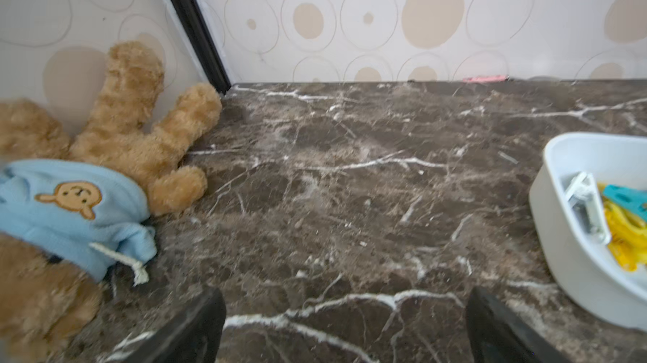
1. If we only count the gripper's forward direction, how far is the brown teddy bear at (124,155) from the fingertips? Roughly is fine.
about 19cm
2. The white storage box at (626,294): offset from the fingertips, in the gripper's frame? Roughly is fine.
right by 18cm, then down by 5cm, then forward by 4cm
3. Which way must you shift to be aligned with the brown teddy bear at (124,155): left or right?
left
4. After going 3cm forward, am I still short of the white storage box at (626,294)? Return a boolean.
true
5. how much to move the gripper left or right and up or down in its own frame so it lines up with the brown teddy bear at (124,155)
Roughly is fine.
left by 25cm, then down by 3cm
